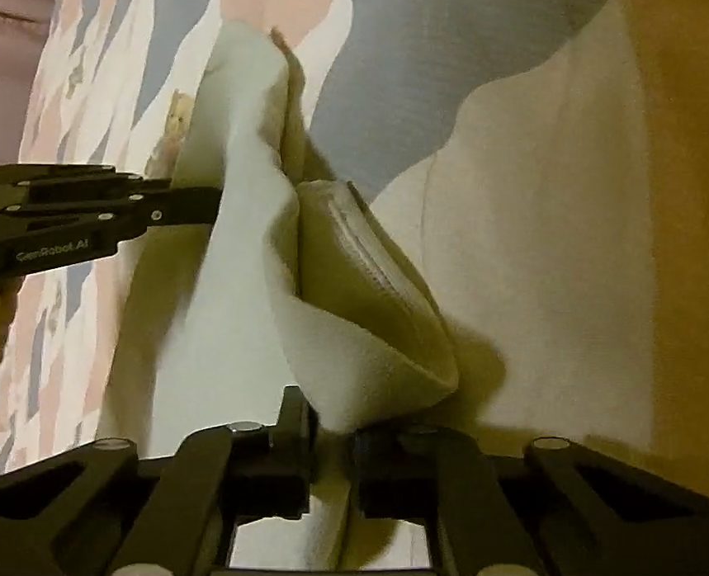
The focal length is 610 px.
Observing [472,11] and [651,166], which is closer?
[651,166]

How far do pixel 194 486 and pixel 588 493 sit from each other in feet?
0.170

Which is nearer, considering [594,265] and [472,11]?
[594,265]

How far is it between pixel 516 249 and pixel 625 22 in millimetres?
53

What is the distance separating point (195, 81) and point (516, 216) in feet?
0.787

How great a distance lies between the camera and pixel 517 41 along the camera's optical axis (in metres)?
0.133

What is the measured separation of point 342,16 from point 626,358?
14.8 centimetres

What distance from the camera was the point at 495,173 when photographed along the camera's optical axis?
135mm

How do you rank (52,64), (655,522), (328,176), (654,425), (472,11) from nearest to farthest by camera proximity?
(655,522), (654,425), (472,11), (328,176), (52,64)

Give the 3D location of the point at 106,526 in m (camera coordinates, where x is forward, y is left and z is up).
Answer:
(0.073, 0.032, -0.032)

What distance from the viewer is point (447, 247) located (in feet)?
0.471

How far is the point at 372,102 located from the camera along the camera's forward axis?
176 millimetres

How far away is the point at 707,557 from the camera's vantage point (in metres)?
0.059

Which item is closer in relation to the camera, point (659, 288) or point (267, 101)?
point (659, 288)

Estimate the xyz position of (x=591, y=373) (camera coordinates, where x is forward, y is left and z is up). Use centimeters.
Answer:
(10.9, -4.4, -1.6)

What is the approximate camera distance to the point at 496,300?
13.0 cm

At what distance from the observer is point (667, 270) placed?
9.9 cm

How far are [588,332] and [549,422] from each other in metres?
0.019

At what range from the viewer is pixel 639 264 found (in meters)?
0.104

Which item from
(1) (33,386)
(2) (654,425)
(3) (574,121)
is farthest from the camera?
(1) (33,386)

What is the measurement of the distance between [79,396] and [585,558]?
0.476 meters

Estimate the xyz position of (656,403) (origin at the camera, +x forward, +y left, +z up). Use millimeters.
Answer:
(97, -52, -20)

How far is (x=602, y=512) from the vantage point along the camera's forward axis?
2.74 inches
